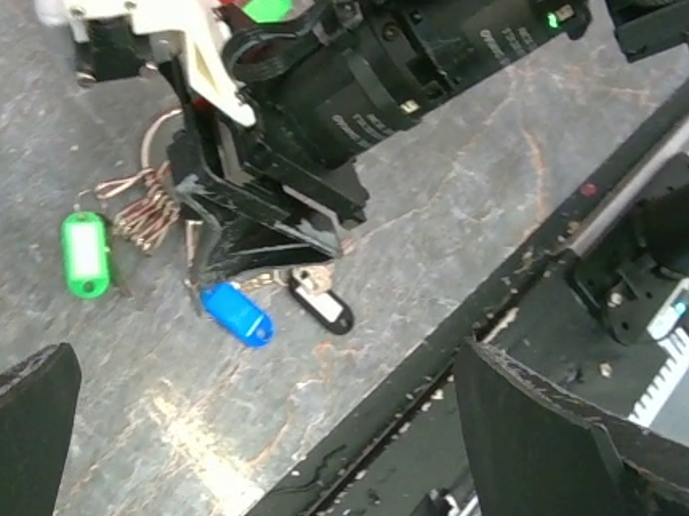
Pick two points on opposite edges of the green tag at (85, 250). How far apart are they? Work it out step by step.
True size ≈ 4.7 cm
Edges: (82, 211), (90, 297)
Size in the image = √((90 - 82)² + (297 - 211)²) = 86 px
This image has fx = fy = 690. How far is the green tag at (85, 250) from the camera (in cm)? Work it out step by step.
Distance = focal length × true size / size in the image = 690 × 4.7 / 86 = 37.7 cm
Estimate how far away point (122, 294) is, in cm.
37.9
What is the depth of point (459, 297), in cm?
46.4
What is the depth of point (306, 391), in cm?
40.2
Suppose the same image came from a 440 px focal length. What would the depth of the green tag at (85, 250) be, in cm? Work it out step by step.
Distance = focal length × true size / size in the image = 440 × 4.7 / 86 = 24.0 cm
